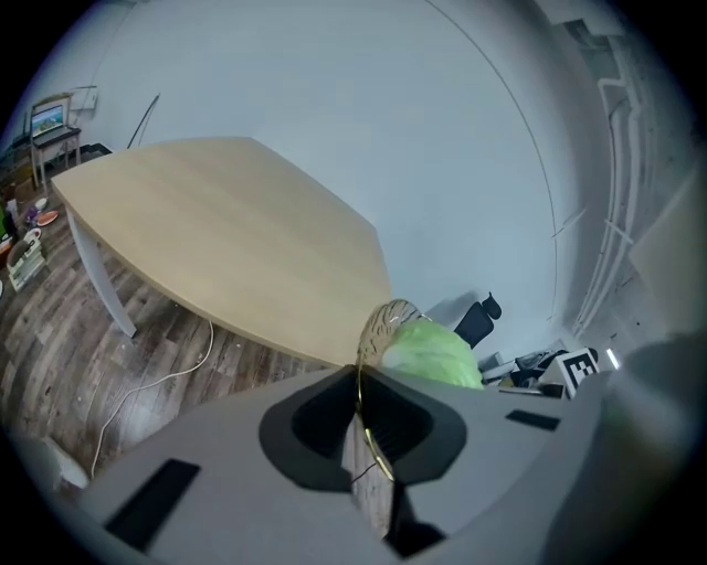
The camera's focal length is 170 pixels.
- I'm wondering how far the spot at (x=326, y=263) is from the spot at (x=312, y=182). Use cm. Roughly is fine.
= 65
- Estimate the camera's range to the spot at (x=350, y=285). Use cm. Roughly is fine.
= 48
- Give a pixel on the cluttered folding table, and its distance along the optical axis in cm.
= not found
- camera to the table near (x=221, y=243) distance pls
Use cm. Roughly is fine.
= 26
